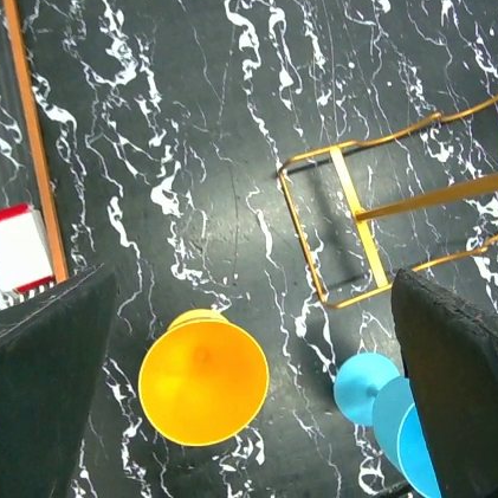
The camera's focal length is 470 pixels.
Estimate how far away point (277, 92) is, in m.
0.513
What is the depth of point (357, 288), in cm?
49.5
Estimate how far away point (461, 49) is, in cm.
55.2
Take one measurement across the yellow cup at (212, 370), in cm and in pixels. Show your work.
Actual size ≈ 8.4 cm
Endpoints: (158, 431), (246, 332)
Size in the image = sqrt((246 - 158)^2 + (431 - 332)^2) = 132 px
